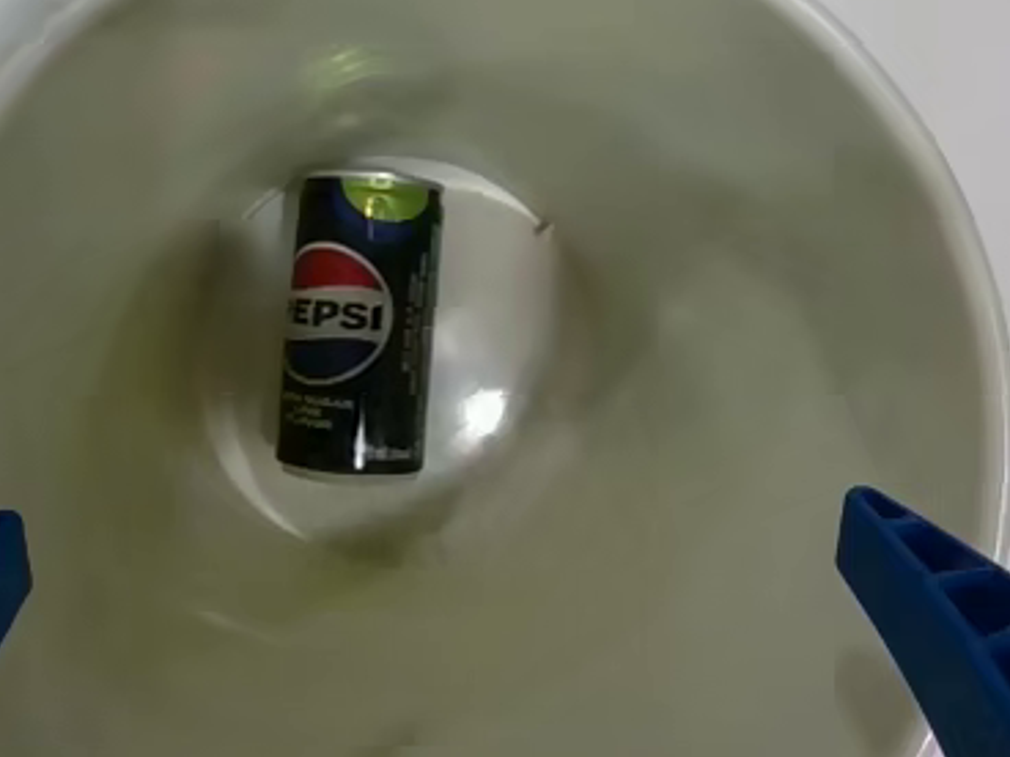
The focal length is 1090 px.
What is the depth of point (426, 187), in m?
0.369
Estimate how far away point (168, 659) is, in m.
0.259
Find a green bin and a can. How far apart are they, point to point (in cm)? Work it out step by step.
Green bin: pixel (690, 141), depth ≈ 27.2 cm
Can: pixel (358, 327), depth ≈ 35.7 cm
Difference across the image ≈ 10.4 cm
Depth difference = 35.7 − 27.2 = 8.5 cm
Distance = √(difference across the image² + depth difference²) = √(10.4² + 8.5²) = 13.4 cm
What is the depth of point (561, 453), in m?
0.398
